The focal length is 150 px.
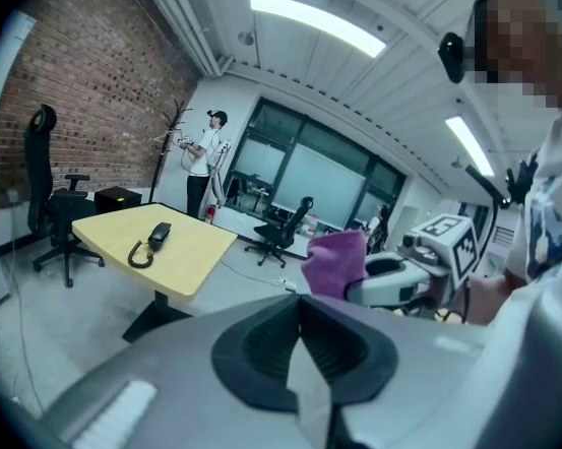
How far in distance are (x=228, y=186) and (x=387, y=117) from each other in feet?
9.96

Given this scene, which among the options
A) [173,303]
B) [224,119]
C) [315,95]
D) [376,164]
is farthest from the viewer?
[376,164]

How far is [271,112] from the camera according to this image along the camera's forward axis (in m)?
2.52

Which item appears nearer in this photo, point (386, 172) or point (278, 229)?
point (278, 229)

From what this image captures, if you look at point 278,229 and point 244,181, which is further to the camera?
point 244,181

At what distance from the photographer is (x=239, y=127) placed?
90.70 inches

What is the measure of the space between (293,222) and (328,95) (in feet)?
7.29

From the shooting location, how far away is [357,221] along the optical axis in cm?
304.8

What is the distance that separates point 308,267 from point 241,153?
117.14 inches

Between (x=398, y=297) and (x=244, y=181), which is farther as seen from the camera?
(x=244, y=181)

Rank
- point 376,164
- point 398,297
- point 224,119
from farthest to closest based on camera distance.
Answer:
1. point 376,164
2. point 224,119
3. point 398,297

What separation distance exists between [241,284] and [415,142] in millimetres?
3587

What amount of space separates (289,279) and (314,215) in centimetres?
134.2

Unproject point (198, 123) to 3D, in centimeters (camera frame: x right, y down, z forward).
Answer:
(-146.2, -173.1, 223.6)

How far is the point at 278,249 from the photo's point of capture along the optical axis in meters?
2.71

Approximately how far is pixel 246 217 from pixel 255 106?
209.0 cm

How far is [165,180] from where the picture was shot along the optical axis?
2461 millimetres

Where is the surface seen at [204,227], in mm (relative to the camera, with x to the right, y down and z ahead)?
(-460, 16, 888)

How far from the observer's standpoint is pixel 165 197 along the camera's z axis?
2539 mm

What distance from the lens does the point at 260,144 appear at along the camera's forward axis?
8.728 ft

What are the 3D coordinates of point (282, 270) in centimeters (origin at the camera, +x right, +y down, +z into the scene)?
(0.9, 69.2, 224.5)

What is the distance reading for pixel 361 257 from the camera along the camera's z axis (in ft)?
0.46

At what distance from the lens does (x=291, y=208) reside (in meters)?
2.94
